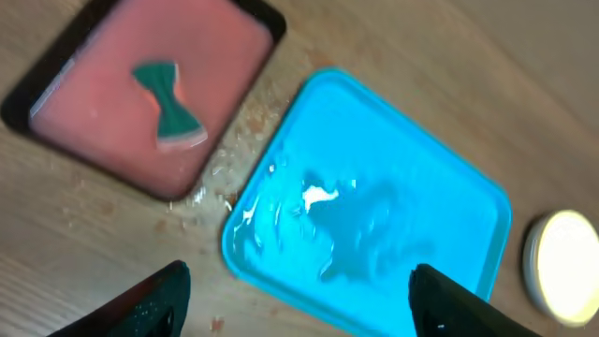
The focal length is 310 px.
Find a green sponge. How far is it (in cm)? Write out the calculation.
Position in the image: (168, 110)
Endpoints: (153, 62), (183, 141)
Size in the image = √((183 − 153)² + (141 − 62)²) = 85 px
Real size ≈ 9.1 cm
Distance = focal length × real size / size in the image = 310 × 9.1 / 85 = 33.2 cm
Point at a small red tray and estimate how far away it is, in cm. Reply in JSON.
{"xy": [220, 42], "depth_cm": 37.9}
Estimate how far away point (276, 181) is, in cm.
39.0
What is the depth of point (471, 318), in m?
0.063
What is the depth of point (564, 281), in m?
0.538
